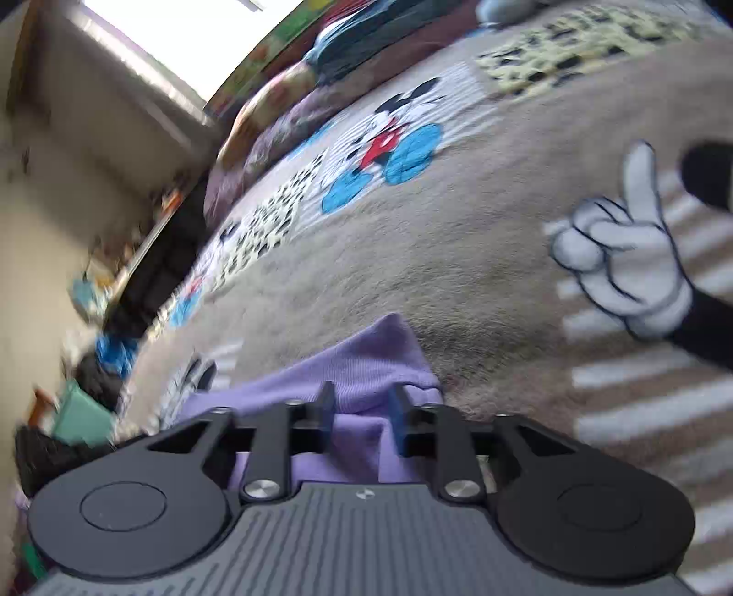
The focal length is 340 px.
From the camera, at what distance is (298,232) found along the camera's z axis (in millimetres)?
445

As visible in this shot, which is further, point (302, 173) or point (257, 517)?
point (302, 173)

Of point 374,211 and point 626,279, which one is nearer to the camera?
point 626,279

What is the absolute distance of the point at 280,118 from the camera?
98.1 cm

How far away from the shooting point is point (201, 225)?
6.588 ft

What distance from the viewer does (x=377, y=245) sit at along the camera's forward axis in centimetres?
27.8

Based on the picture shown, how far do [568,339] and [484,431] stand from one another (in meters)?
0.074

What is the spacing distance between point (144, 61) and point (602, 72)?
1.865 meters

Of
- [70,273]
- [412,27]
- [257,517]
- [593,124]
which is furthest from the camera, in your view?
[70,273]

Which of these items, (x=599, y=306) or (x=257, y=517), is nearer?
(x=257, y=517)

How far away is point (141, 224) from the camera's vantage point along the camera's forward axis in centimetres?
171.6

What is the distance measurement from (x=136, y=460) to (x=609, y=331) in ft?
0.541

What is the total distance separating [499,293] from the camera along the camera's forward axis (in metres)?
0.168

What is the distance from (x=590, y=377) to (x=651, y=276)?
0.182 ft

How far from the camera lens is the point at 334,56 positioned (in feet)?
2.515

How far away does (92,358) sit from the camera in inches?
45.59

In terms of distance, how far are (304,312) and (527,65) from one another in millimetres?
379

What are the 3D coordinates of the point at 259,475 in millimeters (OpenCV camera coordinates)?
(-21, 34, 62)

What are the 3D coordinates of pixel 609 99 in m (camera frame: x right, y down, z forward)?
(0.193, -0.163, 0.174)

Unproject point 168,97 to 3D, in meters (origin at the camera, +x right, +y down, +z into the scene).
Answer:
(-0.921, -1.008, 1.200)

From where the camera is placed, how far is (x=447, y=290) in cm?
19.5

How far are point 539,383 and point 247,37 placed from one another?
171.3cm

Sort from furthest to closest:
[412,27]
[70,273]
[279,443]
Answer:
[70,273] > [412,27] > [279,443]
